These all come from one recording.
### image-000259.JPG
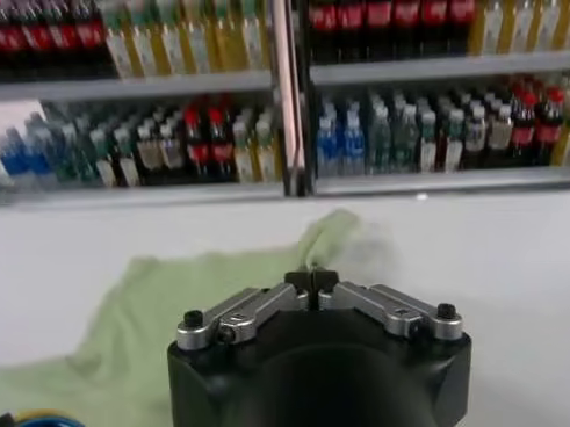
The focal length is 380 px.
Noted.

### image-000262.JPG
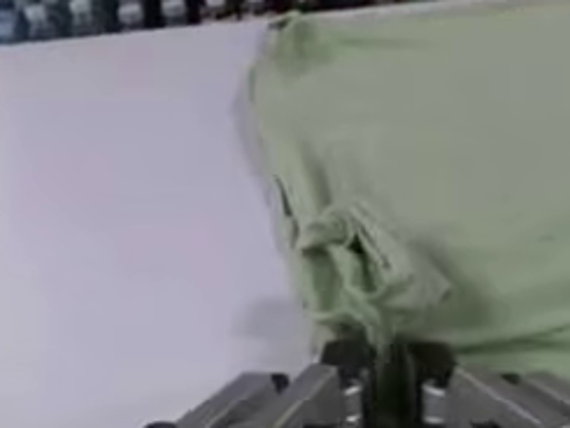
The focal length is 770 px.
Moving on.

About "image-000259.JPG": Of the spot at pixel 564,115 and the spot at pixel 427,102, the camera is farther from the spot at pixel 427,102.
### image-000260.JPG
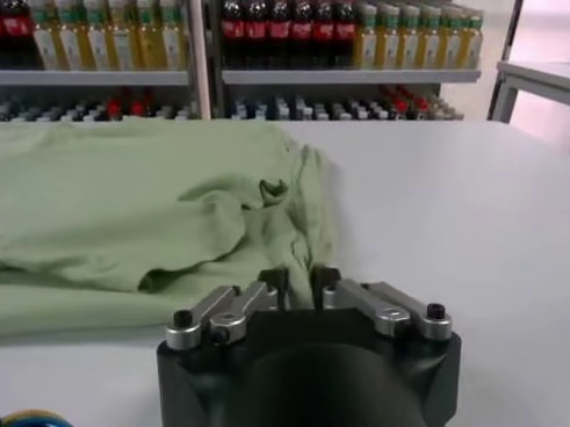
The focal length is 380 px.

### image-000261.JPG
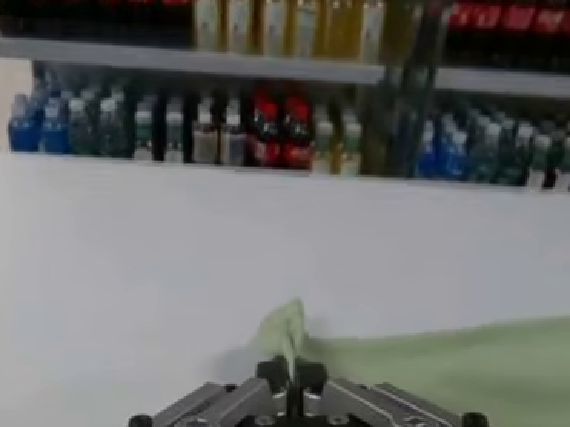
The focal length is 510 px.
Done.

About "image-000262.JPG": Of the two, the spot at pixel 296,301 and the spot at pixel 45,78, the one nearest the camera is the spot at pixel 296,301.
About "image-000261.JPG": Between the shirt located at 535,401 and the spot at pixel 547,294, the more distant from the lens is the spot at pixel 547,294.
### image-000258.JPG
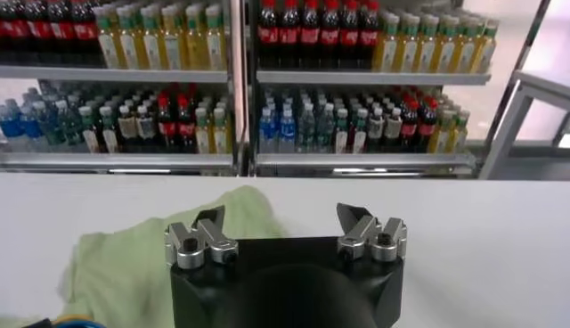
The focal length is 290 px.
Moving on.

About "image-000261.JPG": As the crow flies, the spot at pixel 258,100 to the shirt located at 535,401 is 43.9 in.
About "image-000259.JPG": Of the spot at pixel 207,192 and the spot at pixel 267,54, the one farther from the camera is the spot at pixel 207,192.
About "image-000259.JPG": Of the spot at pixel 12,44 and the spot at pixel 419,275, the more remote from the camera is the spot at pixel 12,44.
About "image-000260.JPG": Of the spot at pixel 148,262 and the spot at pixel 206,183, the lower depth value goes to the spot at pixel 148,262.
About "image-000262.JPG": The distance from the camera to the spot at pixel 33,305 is 10.6 in.
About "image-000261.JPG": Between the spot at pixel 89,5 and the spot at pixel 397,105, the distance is 27.4 in.
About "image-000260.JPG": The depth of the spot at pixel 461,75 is 50.0 in.
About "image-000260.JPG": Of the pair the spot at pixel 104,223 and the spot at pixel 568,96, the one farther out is the spot at pixel 568,96.
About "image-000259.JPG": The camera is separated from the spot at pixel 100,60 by 43.2 in.
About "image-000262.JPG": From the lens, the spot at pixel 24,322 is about 10.4 in away.
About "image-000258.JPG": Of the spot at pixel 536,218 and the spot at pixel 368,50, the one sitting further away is the spot at pixel 368,50.
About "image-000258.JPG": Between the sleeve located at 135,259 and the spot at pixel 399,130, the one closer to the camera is the sleeve located at 135,259.
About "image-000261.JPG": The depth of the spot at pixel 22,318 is 9.2 in.
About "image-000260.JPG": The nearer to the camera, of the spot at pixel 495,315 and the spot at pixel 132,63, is the spot at pixel 495,315.
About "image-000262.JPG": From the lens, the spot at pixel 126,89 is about 16.6 in away.
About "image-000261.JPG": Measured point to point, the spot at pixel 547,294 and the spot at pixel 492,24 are 41.1 in apart.
